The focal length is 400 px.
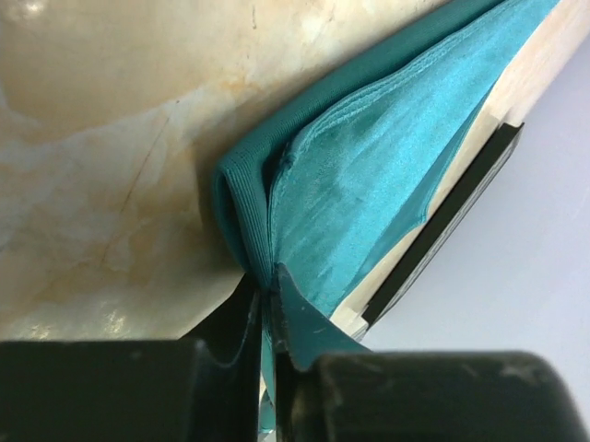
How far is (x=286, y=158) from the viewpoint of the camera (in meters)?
0.10

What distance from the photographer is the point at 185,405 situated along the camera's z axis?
0.03m

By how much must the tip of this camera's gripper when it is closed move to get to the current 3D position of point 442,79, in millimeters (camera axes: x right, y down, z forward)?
(72, -79, 24)

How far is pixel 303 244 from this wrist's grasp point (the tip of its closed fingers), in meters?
0.02

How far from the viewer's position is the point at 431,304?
827 mm

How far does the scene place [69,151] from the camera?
0.06 metres

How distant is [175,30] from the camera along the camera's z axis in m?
0.06

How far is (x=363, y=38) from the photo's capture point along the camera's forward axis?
11.0 centimetres

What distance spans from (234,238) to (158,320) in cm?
3.4

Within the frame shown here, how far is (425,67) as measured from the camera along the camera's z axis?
0.15 metres

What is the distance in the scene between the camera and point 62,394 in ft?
0.10

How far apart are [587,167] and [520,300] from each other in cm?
26.0

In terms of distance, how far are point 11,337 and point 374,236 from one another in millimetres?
192

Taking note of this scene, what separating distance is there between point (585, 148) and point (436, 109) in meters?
0.69

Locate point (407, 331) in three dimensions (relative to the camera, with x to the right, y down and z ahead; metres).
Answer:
(0.232, 0.230, 0.850)

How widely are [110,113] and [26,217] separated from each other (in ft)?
0.07

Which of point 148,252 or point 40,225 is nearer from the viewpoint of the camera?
point 40,225

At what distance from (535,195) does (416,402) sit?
0.84 meters

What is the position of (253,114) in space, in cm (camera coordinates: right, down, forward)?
(-1.0, -2.5, 9.2)

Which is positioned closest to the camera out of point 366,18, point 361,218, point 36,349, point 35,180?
point 36,349

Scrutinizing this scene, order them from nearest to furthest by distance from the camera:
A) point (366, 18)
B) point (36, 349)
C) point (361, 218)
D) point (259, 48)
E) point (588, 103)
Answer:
point (36, 349) < point (259, 48) < point (366, 18) < point (361, 218) < point (588, 103)

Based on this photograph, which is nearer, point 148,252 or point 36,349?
point 36,349

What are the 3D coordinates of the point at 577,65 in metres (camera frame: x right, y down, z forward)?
(0.492, -0.272, 0.724)

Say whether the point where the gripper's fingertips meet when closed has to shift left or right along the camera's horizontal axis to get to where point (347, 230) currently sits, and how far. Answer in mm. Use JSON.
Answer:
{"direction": "right", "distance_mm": 35}

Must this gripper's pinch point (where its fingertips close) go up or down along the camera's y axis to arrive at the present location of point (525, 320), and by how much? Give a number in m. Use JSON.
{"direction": "down", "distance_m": 0.165}

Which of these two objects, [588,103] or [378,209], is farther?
[588,103]

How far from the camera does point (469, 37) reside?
167mm
